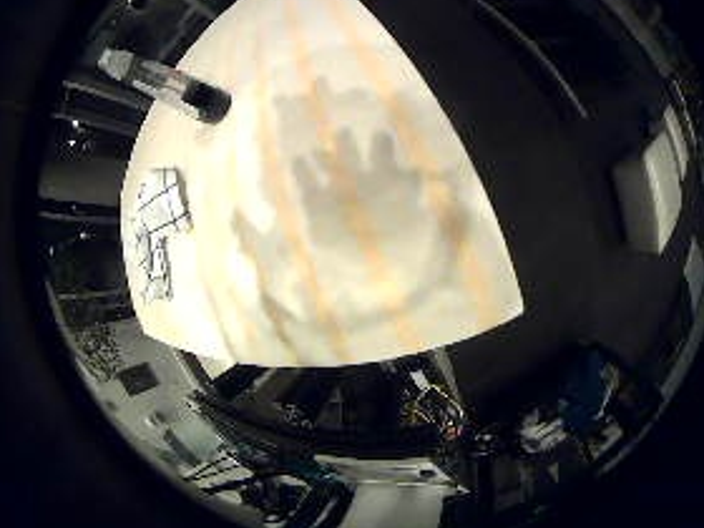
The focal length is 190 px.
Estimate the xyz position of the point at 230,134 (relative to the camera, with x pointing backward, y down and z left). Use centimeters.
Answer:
(-19.2, -15.5, 17.2)

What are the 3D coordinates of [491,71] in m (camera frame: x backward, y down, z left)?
(-0.397, -0.821, -0.610)

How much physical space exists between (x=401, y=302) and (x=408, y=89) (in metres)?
0.18

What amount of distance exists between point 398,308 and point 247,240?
0.557ft

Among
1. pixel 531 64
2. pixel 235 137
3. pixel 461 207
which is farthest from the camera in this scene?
pixel 531 64

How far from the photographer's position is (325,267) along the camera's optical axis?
0.560 ft

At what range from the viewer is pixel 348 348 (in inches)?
7.11

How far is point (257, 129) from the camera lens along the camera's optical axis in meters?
0.17

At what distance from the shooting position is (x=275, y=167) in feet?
0.56

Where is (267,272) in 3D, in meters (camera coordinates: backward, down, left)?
(-0.197, 0.012, 0.088)

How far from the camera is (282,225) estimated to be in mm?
179

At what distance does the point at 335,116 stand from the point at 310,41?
0.14 m

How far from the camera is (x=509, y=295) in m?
0.12

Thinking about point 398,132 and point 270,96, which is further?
point 270,96

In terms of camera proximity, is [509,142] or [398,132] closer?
[398,132]

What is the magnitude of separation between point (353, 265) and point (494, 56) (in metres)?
1.15

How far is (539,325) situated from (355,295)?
970 millimetres

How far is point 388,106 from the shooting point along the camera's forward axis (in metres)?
0.12

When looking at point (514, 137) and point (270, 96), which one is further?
point (514, 137)

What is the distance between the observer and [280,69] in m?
0.15

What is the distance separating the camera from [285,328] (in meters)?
0.20

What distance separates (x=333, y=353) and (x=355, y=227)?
0.12 meters

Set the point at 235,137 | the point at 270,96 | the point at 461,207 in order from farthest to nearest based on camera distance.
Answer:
1. the point at 235,137
2. the point at 270,96
3. the point at 461,207
